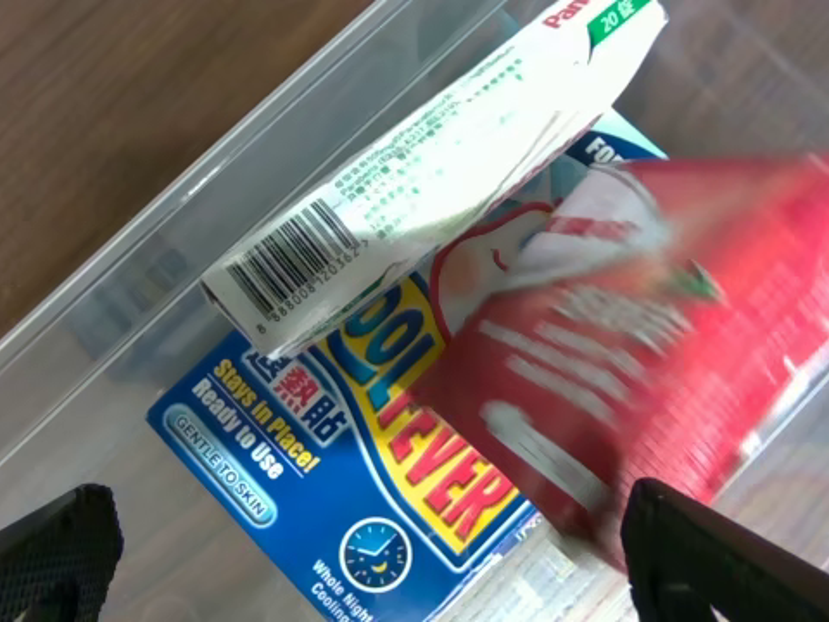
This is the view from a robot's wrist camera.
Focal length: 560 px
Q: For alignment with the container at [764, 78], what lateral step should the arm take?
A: right 15.8cm
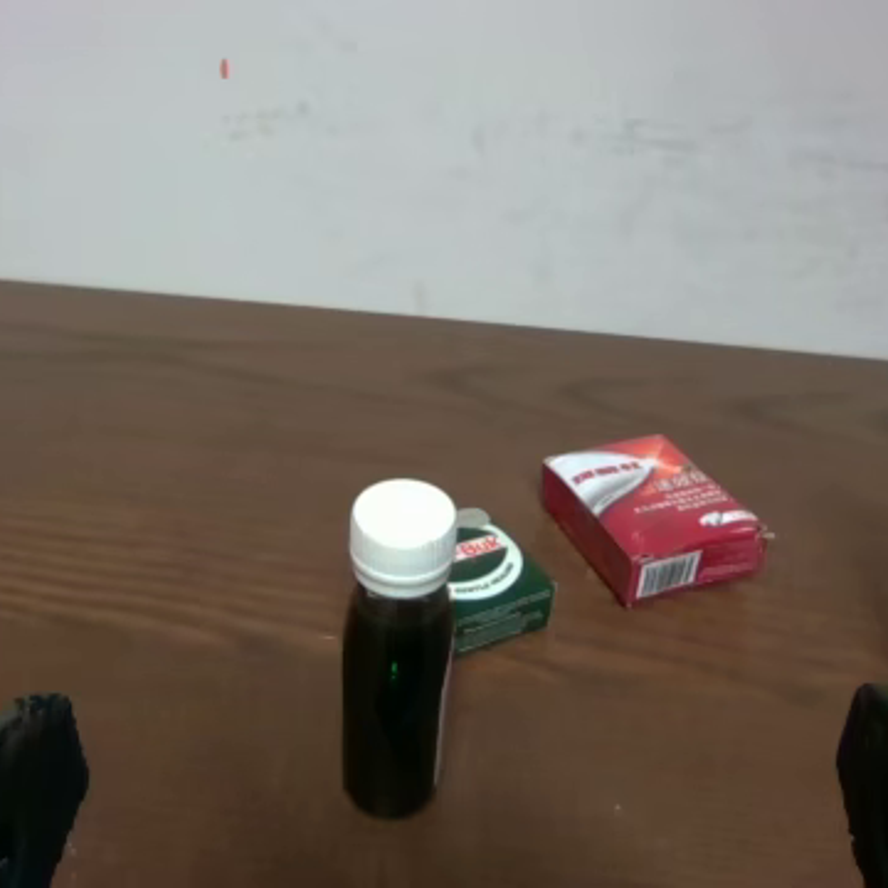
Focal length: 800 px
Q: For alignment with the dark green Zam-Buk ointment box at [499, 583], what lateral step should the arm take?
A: right 2.4cm
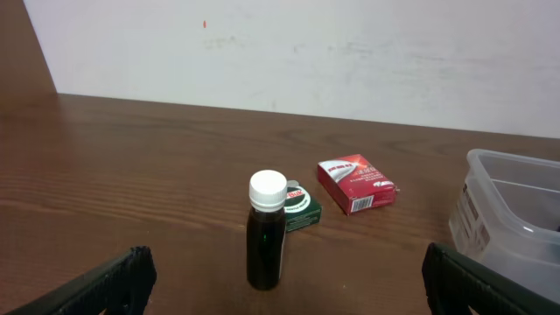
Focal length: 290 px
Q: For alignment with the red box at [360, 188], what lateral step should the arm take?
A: right 9.8cm
